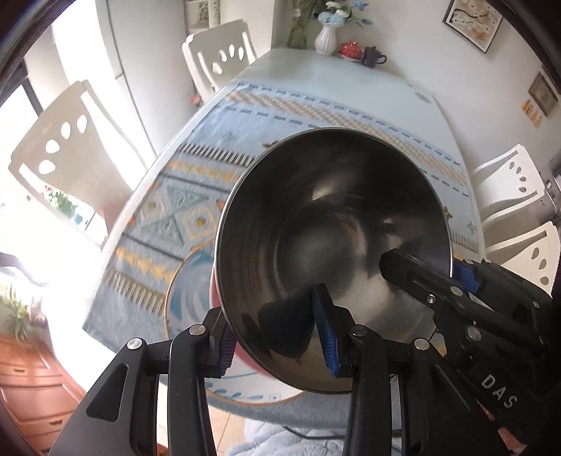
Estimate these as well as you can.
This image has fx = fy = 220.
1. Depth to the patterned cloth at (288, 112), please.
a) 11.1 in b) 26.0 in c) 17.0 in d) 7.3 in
c
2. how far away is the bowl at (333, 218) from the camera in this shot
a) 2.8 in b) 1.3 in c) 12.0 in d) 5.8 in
d
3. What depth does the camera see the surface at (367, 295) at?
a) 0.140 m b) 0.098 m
a
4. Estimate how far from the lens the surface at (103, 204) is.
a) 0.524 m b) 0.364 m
a
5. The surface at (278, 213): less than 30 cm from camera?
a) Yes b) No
a
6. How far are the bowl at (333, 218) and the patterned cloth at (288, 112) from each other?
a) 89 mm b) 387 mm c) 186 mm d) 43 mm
b
